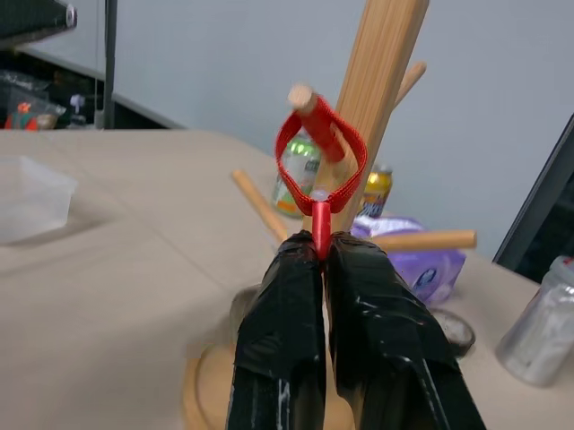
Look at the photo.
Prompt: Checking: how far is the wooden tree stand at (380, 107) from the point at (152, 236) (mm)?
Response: 319 millimetres

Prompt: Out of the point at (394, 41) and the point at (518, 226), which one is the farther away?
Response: The point at (518, 226)

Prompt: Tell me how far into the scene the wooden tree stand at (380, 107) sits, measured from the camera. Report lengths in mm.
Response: 153 millimetres

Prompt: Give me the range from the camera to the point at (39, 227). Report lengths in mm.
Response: 366 millimetres

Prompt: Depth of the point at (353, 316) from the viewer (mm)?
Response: 63 millimetres

